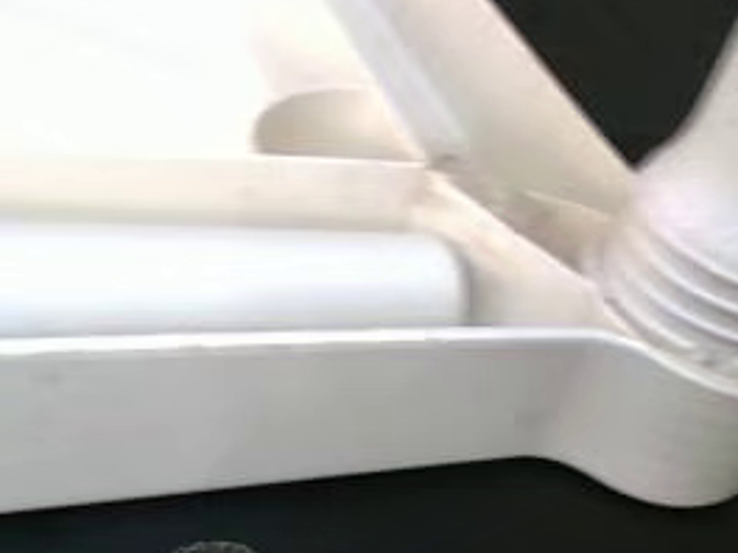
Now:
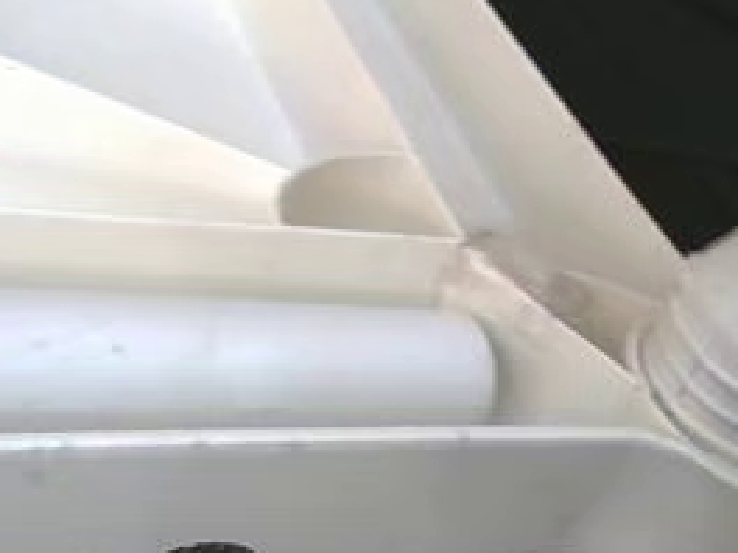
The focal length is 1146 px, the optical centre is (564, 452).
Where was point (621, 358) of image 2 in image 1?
[578, 267]
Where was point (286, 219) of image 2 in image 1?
[261, 150]
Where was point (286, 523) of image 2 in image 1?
[278, 423]
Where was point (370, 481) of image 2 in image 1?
[351, 381]
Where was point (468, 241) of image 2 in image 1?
[431, 165]
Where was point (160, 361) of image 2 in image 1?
[153, 276]
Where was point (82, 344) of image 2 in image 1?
[81, 262]
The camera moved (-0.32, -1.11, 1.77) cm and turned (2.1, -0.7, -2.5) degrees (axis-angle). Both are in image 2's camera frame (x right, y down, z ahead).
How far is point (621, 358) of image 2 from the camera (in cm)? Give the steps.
Same point in image 1: (578, 267)
Lens distortion: small
Without the rotation = (578, 267) rotated by (-2.1, 0.7, 2.5) degrees = (599, 311)
Parallax in y = 311 - 358 = -47 px
Pixels from centre = 311 - 452 = -141 px
Depth = (focal length * move down - pixels from centre * move ahead) / parallax = (1146 * (-1.11) - (-141) * 1.77) / (-47) = (-1272.06 - (-249.57)) / (-47) = -1022.49 / (-47) = 21.8 cm
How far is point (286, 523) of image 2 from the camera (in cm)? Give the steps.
Same point in image 1: (278, 423)
Lens distortion: small
Without the rotation = (278, 423) rotated by (-2.1, 0.7, 2.5) degrees = (294, 453)
Parallax in y = 453 - 523 = -70 px
Pixels from centre = 453 - 452 = 1 px
Depth = (focal length * move down - pixels from centre * move ahead) / parallax = (1146 * (-1.11) - 1 * 1.77) / (-70) = (-1272.06 - 1.77) / (-70) = -1273.83 / (-70) = 18.2 cm
